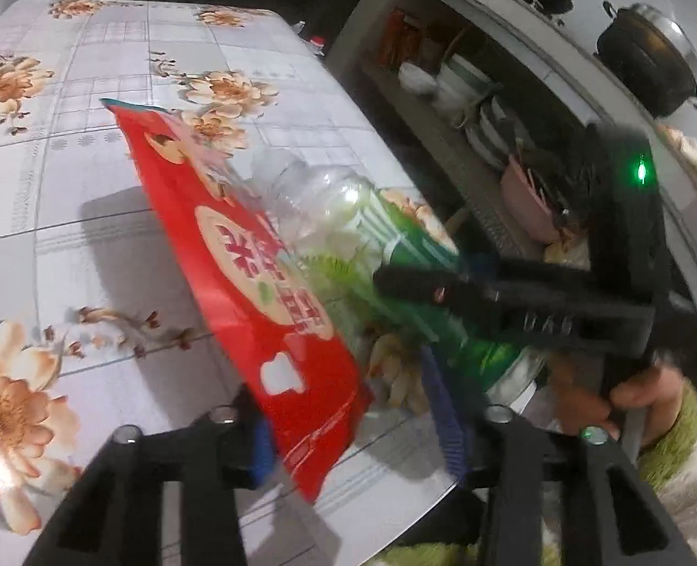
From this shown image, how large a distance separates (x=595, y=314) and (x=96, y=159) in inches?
12.24

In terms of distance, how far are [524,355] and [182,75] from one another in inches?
15.49

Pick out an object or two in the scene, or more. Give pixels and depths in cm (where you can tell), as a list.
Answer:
- bottle (404, 250): 17.7 cm
- flowered table (32, 196)
- green sleeve (675, 438)
- black pot (649, 59)
- red snack bag (250, 261)

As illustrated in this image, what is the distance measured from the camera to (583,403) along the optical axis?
0.483 feet

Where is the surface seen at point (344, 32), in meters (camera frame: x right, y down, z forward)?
(-0.022, -0.835, 0.896)

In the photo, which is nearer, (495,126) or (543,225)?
(543,225)

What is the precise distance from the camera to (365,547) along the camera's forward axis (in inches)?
5.88

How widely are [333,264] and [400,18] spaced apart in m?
1.000

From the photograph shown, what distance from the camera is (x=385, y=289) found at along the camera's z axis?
17.4 centimetres

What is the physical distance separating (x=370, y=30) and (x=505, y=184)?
2.086ft

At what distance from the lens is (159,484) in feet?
0.213

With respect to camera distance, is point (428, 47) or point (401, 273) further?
point (428, 47)

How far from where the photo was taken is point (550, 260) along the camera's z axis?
2.242 ft

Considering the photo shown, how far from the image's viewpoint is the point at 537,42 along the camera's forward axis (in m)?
0.450

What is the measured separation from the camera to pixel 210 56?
0.321 meters

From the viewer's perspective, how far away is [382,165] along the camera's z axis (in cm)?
35.4

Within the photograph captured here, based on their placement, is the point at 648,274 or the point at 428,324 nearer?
the point at 648,274

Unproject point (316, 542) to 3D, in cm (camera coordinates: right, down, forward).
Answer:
(-1.9, 14.0, 14.1)
